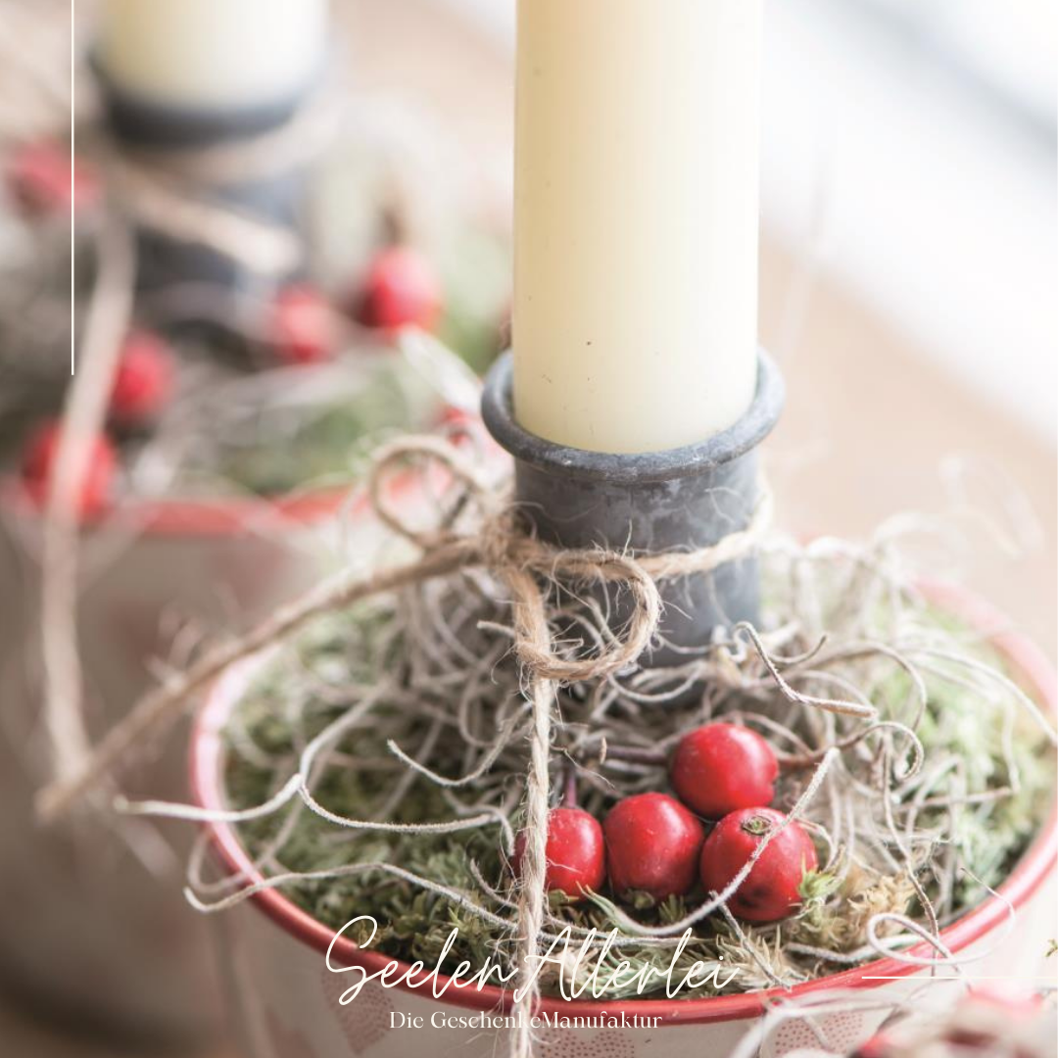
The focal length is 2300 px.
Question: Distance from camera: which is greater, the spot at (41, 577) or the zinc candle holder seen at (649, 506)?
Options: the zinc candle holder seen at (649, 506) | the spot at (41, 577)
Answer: the spot at (41, 577)

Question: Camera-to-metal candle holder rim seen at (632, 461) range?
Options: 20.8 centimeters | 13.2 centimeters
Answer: 20.8 centimeters

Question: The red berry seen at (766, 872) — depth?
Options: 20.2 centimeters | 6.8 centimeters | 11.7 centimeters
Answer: 20.2 centimeters

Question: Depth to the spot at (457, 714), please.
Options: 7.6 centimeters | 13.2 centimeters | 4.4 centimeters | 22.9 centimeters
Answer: 22.9 centimeters

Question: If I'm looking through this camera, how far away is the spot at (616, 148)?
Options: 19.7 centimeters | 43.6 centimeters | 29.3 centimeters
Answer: 19.7 centimeters

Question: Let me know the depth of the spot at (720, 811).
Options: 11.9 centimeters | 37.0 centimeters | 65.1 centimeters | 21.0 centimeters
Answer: 21.0 centimeters

